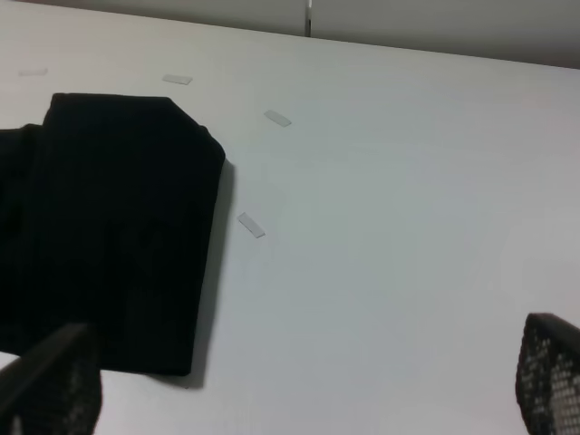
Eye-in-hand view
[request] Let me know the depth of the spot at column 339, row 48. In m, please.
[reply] Close to 0.653 m.
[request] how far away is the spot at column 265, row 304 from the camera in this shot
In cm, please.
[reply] Roughly 40.7 cm.
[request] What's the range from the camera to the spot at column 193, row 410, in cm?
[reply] It's roughly 35.1 cm from the lens.
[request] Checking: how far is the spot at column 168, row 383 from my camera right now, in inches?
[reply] The spot at column 168, row 383 sits about 14.3 in away.
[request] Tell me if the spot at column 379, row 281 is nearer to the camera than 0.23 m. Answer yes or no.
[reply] no
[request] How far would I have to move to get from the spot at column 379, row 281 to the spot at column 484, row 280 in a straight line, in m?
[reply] Roughly 0.080 m in a straight line.
